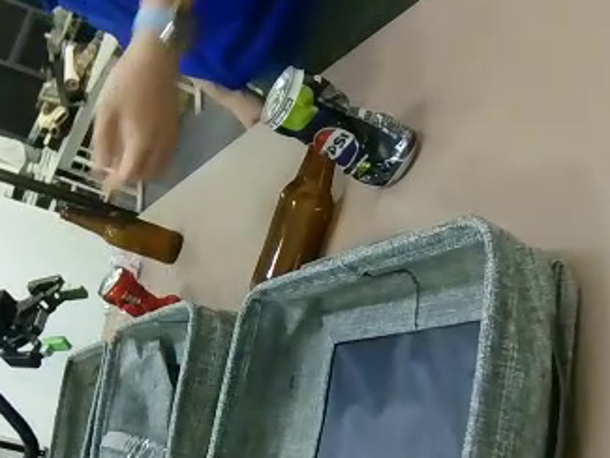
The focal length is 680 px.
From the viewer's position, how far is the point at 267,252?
0.67m

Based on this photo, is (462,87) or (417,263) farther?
(462,87)

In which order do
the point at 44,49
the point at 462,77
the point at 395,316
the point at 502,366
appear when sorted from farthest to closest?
the point at 44,49 → the point at 462,77 → the point at 395,316 → the point at 502,366

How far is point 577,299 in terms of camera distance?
1.259 feet

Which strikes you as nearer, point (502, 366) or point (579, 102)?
point (502, 366)

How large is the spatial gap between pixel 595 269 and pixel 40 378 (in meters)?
2.04

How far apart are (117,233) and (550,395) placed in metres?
0.79

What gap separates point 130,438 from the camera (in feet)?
2.64

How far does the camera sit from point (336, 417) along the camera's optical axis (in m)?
0.53

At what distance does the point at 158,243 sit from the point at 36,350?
24.9 cm

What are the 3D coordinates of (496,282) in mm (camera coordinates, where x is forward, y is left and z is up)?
(338, -98, -25)

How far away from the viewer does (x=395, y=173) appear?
590 millimetres

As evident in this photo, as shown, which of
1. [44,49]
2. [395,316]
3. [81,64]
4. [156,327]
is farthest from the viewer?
[44,49]

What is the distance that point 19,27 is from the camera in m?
4.74

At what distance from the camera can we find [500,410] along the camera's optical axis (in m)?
0.32

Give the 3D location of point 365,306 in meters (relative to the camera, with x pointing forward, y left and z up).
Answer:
(0.544, -0.049, -0.062)

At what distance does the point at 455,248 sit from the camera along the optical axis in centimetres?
40.3

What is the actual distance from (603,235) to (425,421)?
0.565 feet

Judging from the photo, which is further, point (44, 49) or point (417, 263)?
point (44, 49)

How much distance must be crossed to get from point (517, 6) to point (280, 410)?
1.295 feet

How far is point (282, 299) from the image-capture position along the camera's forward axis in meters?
0.56

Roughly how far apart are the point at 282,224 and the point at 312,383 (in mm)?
166

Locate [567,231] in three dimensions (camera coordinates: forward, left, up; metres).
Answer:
(0.414, -0.167, 0.002)
